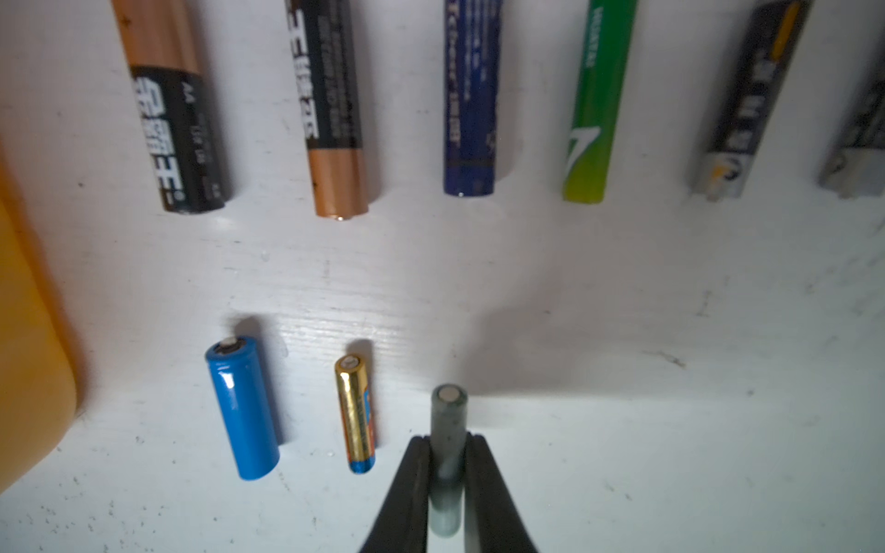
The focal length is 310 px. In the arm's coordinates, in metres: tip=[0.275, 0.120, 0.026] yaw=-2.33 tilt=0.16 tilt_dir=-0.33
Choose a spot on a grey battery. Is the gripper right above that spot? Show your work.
Grey battery: at (447, 416)
Going straight down, the gripper lands at: (443, 451)
Gap right in the image ~ 0.001 m
Gap up in the image ~ 0.019 m
Image right, in the arm's axes = (cos(yaw), sin(yaw)) = (cos(-2.33), sin(-2.33)) = (-0.688, -0.725)
Image up, in the arm's axes = (-sin(yaw), cos(yaw)) = (0.725, -0.688)
Move = gap right * image right + gap up * image up = 0.001 * (-0.688, -0.725) + 0.019 * (0.725, -0.688) = (0.013, -0.014) m
New position = tip + move = (0.275, 0.120) + (0.013, -0.014) = (0.288, 0.106) m
Distance to move = sqrt(0.013**2 + (-0.014)**2) = 0.019 m
Lined up (within 0.02 m)? 0.019 < 0.02, so yes
